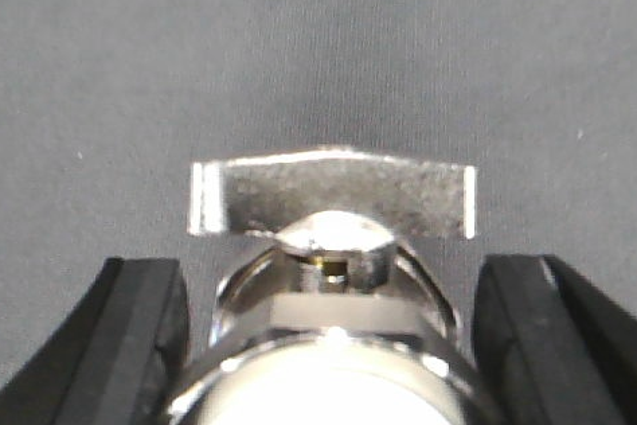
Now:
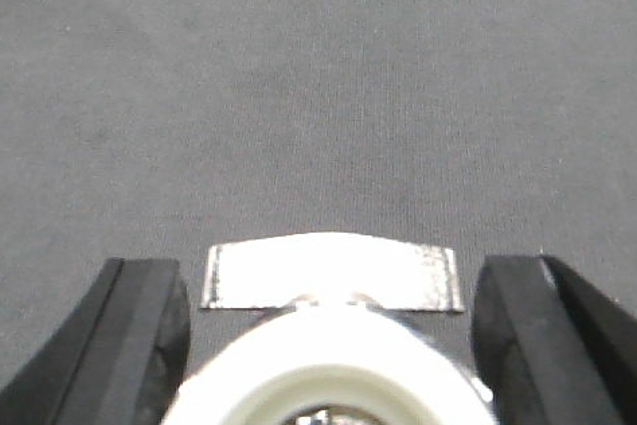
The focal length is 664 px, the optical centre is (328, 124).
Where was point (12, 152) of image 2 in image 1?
out of view
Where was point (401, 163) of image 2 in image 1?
[415, 18]
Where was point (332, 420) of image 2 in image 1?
out of view
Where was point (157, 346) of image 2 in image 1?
on the gripper
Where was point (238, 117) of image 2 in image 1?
out of view
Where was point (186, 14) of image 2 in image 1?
out of view
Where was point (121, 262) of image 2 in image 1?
on the gripper
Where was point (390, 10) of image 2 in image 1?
out of view
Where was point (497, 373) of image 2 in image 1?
on the gripper
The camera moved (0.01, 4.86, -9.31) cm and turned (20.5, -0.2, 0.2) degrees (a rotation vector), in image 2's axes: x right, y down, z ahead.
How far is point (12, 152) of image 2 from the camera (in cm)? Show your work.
In image 1: out of view, so can't triangulate
Estimated depth ≈ 47.6 cm
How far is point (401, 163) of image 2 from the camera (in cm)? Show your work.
In image 1: (415, 18)
Lens distortion: small
With the camera's turn undone = (415, 18) rotated by (-20.5, 0.2, -0.2) degrees = (418, 258)
Shift in y = 258 - 163 = 95 px
Pixels from centre = 258 - 124 = 134 px
Depth = (focal length * move down - pixels from centre * move ahead) / shift = (664 * 4.86 - 134 * (-9.31)) / 95 = (3227.04 - (-1247.54)) / 95 = 4474.58 / 95 = 47.1 cm
